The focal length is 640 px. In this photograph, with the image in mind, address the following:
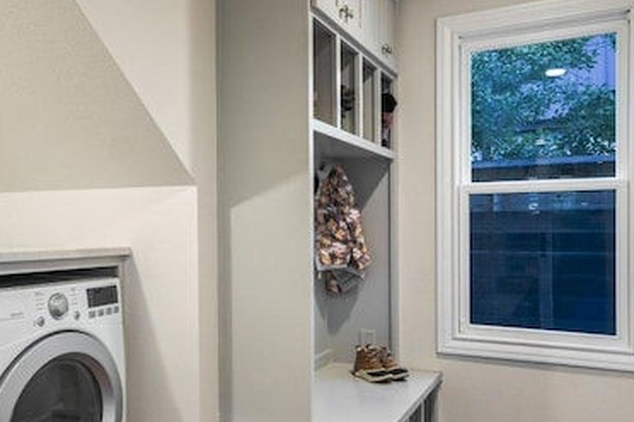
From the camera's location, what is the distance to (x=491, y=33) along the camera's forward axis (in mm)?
3117

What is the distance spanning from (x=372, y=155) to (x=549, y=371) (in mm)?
1240

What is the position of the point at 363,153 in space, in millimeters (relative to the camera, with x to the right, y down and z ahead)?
(202, -256, 2944)

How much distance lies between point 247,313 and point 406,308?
1.26 metres

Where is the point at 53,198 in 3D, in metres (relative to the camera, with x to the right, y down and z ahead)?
(-0.98, -0.05, 2.27)

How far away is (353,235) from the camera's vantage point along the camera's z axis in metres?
3.05

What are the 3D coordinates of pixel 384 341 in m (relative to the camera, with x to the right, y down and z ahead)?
(0.32, 0.64, 3.19)

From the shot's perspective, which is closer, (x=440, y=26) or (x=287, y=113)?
(x=287, y=113)

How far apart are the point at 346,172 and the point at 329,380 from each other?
104cm

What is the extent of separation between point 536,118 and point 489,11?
53cm

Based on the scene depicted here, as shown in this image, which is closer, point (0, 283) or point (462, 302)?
point (0, 283)

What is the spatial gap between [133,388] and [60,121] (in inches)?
37.0

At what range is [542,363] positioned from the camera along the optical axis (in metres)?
2.99

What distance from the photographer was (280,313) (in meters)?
2.11

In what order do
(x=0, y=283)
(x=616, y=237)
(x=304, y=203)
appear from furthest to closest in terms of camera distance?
(x=616, y=237), (x=304, y=203), (x=0, y=283)

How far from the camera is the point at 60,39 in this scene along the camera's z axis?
169cm

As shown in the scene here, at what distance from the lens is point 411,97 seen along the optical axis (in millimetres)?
3205

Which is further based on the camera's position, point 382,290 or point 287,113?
point 382,290

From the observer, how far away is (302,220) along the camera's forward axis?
2.09 metres

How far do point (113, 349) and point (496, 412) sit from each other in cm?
188

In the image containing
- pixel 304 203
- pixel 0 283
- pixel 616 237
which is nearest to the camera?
pixel 0 283

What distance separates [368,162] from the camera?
127 inches

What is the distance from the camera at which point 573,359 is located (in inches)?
116
